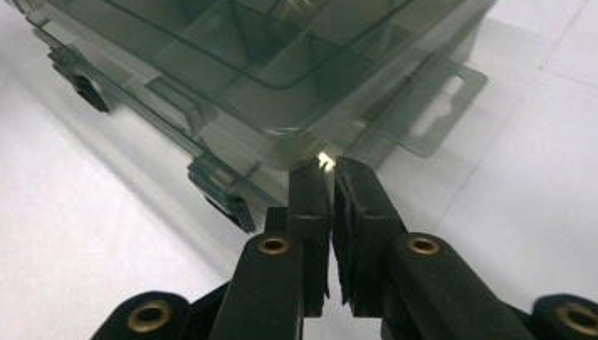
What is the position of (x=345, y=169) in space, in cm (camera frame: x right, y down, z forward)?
(1.2, 0.0, 9.2)

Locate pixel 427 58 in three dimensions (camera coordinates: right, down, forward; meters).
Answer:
(0.042, -0.037, 0.121)

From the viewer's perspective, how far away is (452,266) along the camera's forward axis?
0.06m

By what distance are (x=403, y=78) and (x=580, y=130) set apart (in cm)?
9.6

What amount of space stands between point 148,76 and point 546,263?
0.505 feet

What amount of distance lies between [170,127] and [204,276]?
2.42 inches

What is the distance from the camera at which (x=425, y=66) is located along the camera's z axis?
12.5 centimetres

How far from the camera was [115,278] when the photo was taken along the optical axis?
0.504 ft

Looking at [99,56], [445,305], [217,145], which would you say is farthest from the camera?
[99,56]

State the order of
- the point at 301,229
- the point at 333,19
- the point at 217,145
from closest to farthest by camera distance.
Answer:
1. the point at 301,229
2. the point at 217,145
3. the point at 333,19

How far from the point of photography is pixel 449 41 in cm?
12.5

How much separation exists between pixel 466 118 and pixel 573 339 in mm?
126

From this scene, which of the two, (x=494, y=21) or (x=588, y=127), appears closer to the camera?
(x=588, y=127)

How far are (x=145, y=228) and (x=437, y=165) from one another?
13.1 cm

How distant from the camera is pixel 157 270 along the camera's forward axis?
0.15 meters

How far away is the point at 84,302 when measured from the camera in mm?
151

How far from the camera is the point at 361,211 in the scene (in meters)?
0.07

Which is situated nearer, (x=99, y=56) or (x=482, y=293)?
(x=482, y=293)

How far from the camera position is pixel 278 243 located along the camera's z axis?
0.07 metres

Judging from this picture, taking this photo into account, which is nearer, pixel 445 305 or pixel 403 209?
pixel 445 305

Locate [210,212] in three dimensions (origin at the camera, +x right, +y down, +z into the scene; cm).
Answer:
(-3.9, 1.9, 16.1)

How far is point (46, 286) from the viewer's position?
15.7cm
